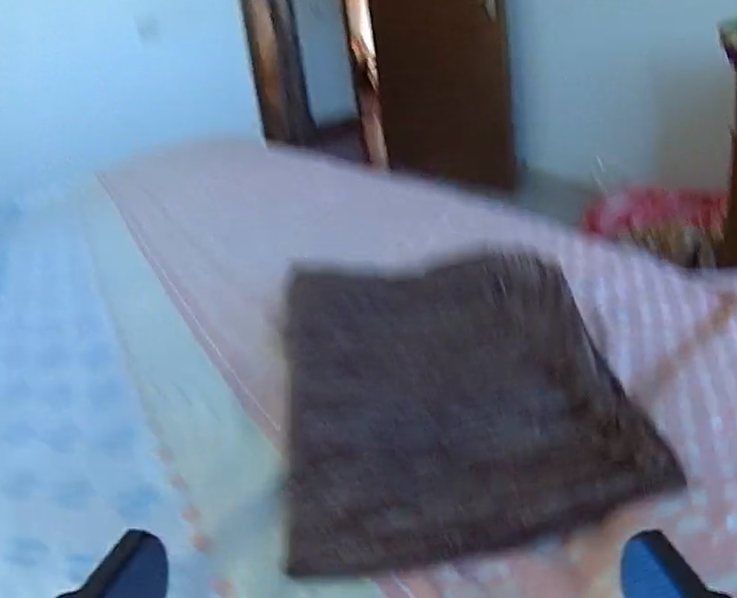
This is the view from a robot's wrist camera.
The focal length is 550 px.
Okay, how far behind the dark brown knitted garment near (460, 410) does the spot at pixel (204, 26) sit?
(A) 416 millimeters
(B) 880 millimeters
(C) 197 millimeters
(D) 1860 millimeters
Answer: D
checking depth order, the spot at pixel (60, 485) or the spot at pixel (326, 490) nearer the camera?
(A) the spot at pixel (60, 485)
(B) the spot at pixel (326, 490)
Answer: B
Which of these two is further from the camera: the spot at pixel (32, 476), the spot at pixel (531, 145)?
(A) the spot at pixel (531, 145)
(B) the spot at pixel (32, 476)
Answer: A
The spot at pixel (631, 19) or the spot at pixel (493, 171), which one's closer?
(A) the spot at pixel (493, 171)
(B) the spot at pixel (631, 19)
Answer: B
